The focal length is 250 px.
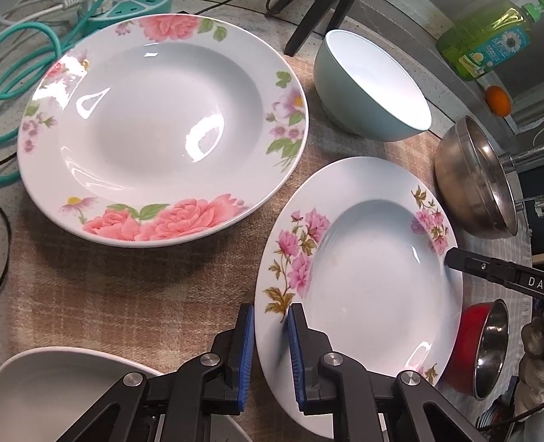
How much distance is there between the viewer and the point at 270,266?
0.391 feet

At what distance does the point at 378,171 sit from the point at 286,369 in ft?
0.452

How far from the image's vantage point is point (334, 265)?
0.151m

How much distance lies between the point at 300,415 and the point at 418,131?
196 mm

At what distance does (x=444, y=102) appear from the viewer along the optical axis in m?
0.360

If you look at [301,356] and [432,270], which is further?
[432,270]

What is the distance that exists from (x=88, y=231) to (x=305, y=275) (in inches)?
4.25

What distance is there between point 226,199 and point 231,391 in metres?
0.084

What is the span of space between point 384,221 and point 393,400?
132 millimetres

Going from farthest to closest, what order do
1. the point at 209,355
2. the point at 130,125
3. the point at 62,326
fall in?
1. the point at 130,125
2. the point at 62,326
3. the point at 209,355

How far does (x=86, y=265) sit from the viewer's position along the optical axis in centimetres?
10.8

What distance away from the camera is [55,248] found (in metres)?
0.101

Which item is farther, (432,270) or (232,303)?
(432,270)

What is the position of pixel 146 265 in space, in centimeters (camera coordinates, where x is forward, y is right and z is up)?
(12.1, -6.7, -2.2)

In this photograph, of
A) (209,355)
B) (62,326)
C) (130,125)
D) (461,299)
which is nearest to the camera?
(209,355)

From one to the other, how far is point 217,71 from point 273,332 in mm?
172

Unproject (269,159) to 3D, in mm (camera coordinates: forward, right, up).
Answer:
(133, -1, 33)

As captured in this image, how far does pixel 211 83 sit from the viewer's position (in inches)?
6.29

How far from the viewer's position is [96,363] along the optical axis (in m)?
0.080

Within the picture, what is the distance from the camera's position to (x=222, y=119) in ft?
0.522

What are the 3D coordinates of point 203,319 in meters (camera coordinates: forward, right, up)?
(0.127, -0.038, -0.053)

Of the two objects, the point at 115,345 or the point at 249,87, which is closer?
the point at 115,345

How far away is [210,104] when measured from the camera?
159mm
